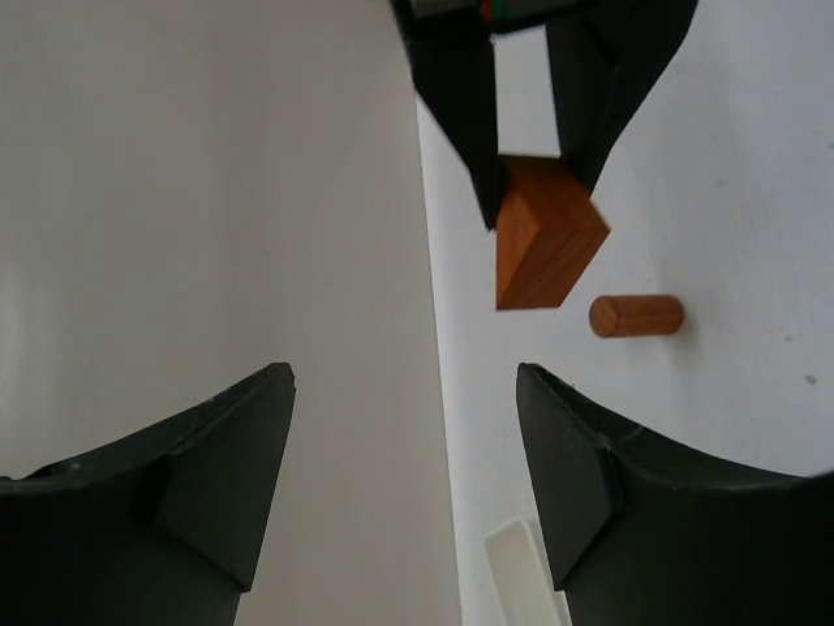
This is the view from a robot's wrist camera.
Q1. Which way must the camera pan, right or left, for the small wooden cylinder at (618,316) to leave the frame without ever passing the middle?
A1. left

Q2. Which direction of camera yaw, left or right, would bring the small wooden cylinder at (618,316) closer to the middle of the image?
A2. right

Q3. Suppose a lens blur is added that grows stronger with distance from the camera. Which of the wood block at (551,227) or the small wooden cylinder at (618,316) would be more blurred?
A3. the small wooden cylinder

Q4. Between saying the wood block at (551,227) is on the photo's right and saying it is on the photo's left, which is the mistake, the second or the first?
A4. the second

